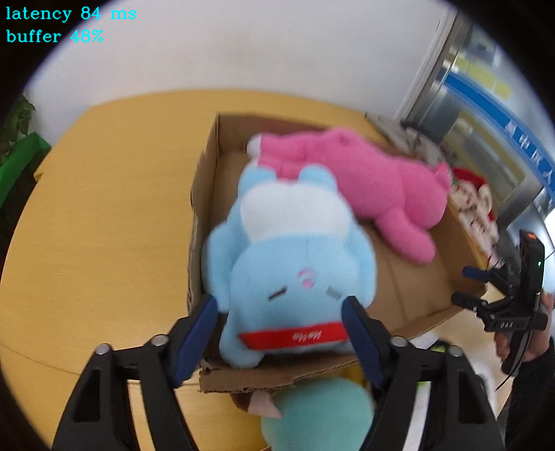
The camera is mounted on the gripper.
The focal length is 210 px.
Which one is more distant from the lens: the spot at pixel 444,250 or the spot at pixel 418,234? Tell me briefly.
The spot at pixel 444,250 is more distant.
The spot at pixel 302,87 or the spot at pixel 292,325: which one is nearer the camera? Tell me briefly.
The spot at pixel 292,325 is closer to the camera.
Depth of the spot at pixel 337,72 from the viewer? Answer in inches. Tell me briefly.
Around 22.8 in.
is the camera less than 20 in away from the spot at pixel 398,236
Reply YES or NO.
YES.
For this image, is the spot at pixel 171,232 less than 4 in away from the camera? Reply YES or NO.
NO.
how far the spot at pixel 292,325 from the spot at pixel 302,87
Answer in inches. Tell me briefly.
Roughly 30.4 in in a straight line.
